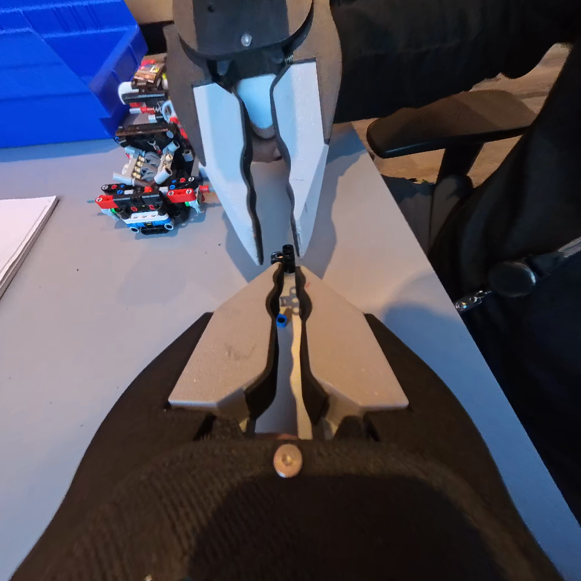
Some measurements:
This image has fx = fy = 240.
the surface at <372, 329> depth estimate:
3.5 inches.
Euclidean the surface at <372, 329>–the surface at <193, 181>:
8.2 inches.
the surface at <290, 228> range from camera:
8.8 inches.
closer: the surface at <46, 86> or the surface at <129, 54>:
The surface at <46, 86>.
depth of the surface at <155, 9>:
15.3 inches.
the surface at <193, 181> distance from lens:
8.6 inches.
